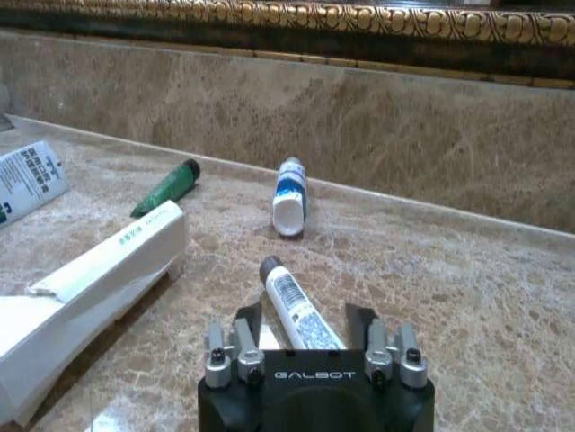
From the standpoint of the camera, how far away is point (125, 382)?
0.18 metres

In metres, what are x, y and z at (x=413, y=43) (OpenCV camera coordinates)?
(0.147, -0.160, 0.343)

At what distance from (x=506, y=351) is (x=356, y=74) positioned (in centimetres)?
28.3

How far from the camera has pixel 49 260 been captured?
26.0 cm

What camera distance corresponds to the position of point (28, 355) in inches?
5.78

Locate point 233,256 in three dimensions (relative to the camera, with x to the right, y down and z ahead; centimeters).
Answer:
(-5.5, 2.4, 28.2)

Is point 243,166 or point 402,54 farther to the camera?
point 243,166

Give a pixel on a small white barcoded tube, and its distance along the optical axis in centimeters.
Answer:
(292,307), 21.1 centimeters

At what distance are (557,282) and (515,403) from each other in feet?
0.51

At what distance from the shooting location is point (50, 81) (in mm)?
551

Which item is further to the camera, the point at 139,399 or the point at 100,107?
the point at 100,107

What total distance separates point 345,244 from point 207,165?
0.26m

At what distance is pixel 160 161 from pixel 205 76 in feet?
0.40

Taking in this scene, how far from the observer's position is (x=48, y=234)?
290 millimetres

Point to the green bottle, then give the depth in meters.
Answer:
[166,188], 0.342 meters

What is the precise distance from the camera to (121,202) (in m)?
0.35

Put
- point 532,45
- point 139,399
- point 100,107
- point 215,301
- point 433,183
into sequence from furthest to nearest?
point 100,107 > point 433,183 > point 532,45 > point 215,301 > point 139,399

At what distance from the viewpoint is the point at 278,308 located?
0.22 m

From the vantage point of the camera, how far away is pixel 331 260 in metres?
0.29
